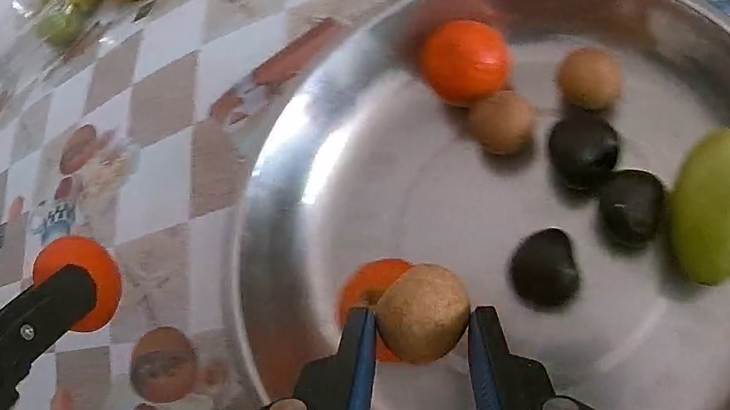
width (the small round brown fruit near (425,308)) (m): 0.025
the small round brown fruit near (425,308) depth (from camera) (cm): 11.7
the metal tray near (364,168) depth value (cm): 21.2
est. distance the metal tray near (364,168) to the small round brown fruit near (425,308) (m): 0.106
